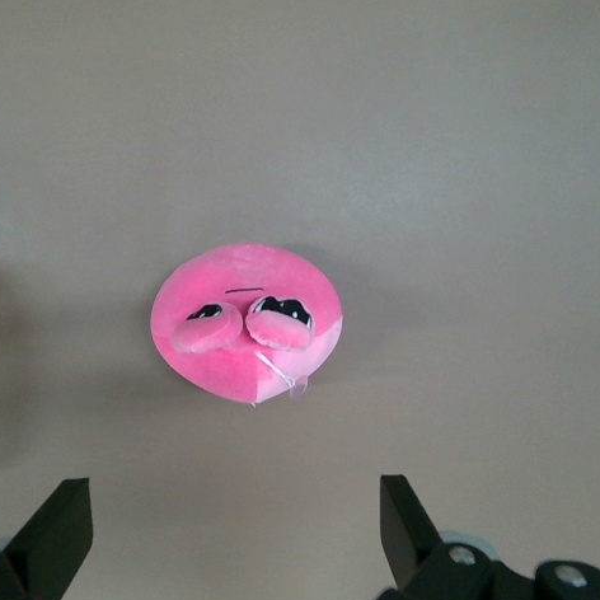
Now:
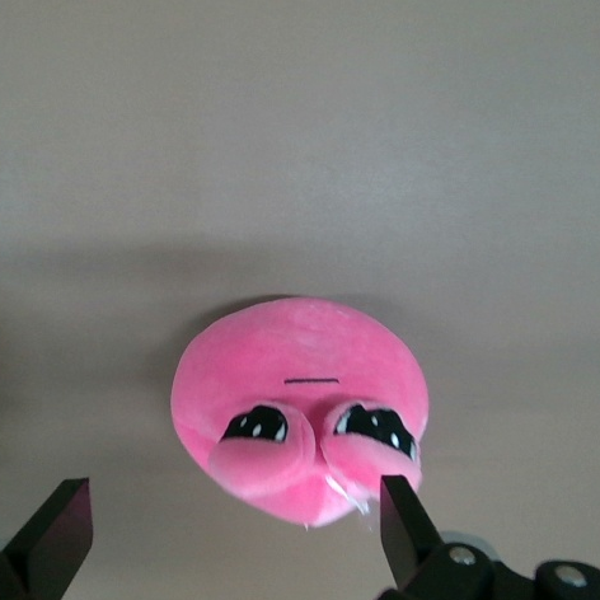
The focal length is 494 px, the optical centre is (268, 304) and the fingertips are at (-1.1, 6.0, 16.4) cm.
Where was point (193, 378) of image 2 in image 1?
[164, 301]
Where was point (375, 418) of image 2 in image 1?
[283, 304]
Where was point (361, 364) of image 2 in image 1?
[281, 279]
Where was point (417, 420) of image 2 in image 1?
[327, 321]
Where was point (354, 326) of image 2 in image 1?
[278, 257]
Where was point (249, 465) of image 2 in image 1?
[193, 330]
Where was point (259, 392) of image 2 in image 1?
[207, 300]
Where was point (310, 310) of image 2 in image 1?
[246, 249]
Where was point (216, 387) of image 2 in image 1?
[179, 302]
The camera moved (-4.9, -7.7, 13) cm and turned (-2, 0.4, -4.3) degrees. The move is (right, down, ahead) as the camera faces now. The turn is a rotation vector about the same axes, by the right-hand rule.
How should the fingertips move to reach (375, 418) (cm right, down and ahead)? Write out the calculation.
Same point in image 1: (283, 304)
Lens distortion: small
Corrected for the turn = (283, 304) rotated by (2, -0.4, 4.3) degrees = (280, 288)
Parallax in y = 288 − 418 = -130 px
Pixels from centre = 288 − 304 = -16 px
Depth = (focal length × move down − pixels from centre × move ahead) ÷ parallax = (494 × (-7.7) − (-16) × 13) ÷ (-130) = (-3803.8 − (-208)) ÷ (-130) = -3595.8 ÷ (-130) = 27.7 cm
Right of the camera = (x − centre x) × depth ÷ focal length = (375 − 268) × 27.7 ÷ 494 = 6.0 cm
Down from the camera = (y − centre y) × depth ÷ focal length = (418 − 304) × 27.7 ÷ 494 = 6.4 cm
From the fingertips = (right, down, depth) − fingertips = (6.0, 6.4, 27.7) − (-1.1, 6.0, 16.4) = (7.1, 0.4, 11.3) cm
Between the fingers? no
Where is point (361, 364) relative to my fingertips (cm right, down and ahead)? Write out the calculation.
Same point in image 1: (281, 279)
Lens distortion: small
Corrected for the turn = (281, 279) rotated by (2, -0.4, 4.3) degrees = (280, 263)
Parallax in y = 263 − 364 = -101 px
Pixels from centre = 263 − 304 = -41 px
Depth = (focal length × move down − pixels from centre × move ahead) ÷ parallax = (494 × (-7.7) − (-41) × 13) ÷ (-101) = (-3803.8 − (-533)) ÷ (-101) = -3270.8 ÷ (-101) = 32.4 cm
Right of the camera = (x − centre x) × depth ÷ focal length = (361 − 268) × 32.4 ÷ 494 = 6.1 cm
Down from the camera = (y − centre y) × depth ÷ focal length = (364 − 304) × 32.4 ÷ 494 = 3.9 cm
From the fingertips = (right, down, depth) − fingertips = (6.1, 3.9, 32.4) − (-1.1, 6.0, 16.4) = (7.2, -2.1, 16.0) cm
Between the fingers? no
